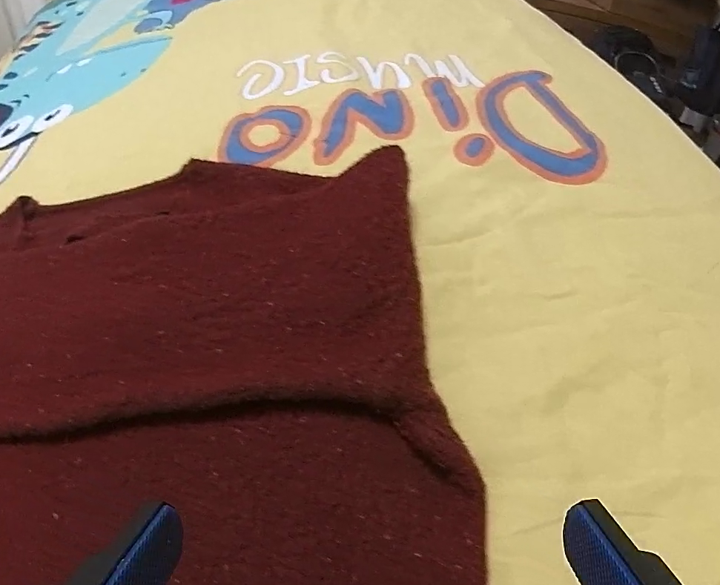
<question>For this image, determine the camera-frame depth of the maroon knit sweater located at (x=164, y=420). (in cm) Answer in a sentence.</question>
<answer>The maroon knit sweater located at (x=164, y=420) sits about 22.8 cm away.</answer>
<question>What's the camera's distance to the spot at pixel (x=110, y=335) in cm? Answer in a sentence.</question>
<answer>The depth is 26.3 cm.</answer>
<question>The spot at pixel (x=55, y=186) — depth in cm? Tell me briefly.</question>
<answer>38.9 cm or so.</answer>
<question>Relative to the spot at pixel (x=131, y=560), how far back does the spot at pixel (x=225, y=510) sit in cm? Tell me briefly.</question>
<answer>By about 12.2 cm.</answer>
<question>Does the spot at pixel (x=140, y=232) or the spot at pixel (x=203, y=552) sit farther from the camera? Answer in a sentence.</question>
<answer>The spot at pixel (x=140, y=232) lies farther out.</answer>
